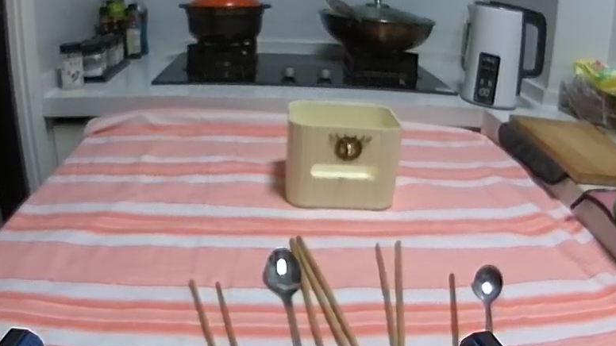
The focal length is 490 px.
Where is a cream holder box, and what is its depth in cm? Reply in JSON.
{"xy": [342, 163], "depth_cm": 67.9}
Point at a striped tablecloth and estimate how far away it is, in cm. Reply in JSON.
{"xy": [174, 178], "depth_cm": 79.5}
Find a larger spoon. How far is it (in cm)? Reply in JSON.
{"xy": [290, 317], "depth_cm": 48.8}
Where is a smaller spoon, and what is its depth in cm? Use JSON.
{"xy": [487, 290], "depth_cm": 50.9}
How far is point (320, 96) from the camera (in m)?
1.071
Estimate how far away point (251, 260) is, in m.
0.587
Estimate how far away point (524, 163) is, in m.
0.836
